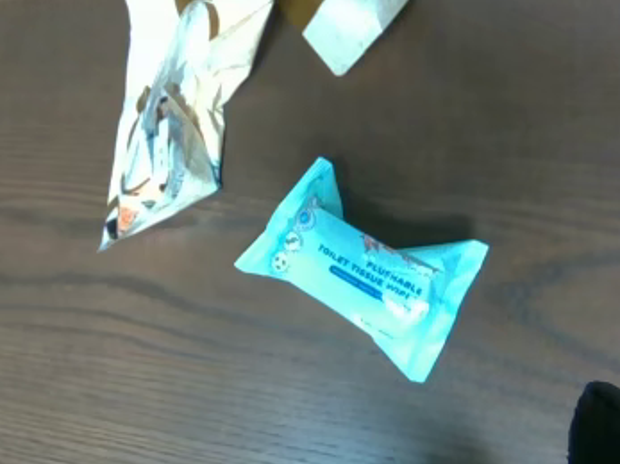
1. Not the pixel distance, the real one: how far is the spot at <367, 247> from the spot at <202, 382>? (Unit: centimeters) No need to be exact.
14
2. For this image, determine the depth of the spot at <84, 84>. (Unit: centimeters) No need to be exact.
44
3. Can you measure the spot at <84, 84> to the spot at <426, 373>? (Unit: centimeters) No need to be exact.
33
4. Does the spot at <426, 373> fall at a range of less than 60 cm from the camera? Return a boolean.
true
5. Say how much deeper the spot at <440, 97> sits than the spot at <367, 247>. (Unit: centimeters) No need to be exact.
6
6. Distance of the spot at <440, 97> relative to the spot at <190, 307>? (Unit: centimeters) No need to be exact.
21
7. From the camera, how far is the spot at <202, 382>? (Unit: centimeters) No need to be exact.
37
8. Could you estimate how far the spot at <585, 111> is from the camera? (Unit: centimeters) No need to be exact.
37
